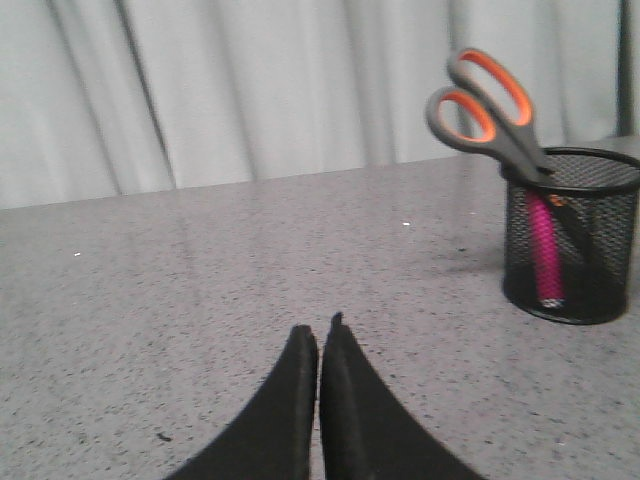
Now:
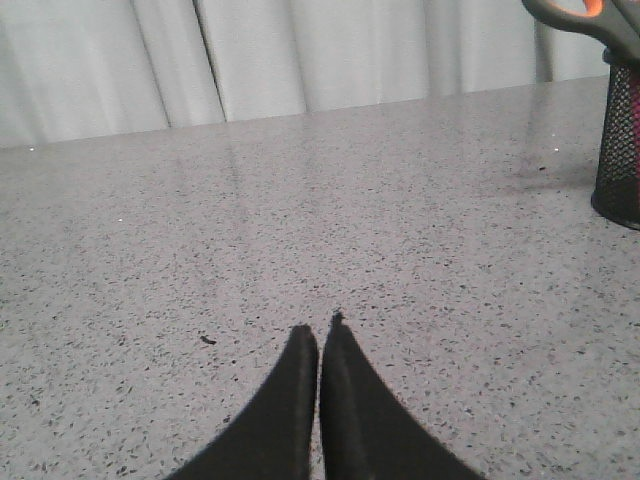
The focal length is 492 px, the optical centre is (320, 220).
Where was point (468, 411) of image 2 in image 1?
out of view
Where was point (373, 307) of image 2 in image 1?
hidden
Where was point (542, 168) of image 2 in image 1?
[462, 249]
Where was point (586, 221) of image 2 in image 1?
[497, 307]
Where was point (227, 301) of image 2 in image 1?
[181, 395]
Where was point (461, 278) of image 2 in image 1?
[391, 367]
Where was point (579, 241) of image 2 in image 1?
[491, 328]
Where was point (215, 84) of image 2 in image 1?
[164, 152]
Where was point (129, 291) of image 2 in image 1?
[86, 384]
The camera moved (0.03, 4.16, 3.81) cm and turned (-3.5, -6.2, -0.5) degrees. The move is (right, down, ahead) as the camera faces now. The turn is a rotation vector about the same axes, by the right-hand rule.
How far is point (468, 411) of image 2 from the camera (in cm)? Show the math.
In image 1: out of view, so can't triangulate
Depth by eye ≈ 19.1 cm
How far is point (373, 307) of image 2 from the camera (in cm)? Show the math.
In image 1: hidden, so can't triangulate
Depth by eye ≈ 25.4 cm
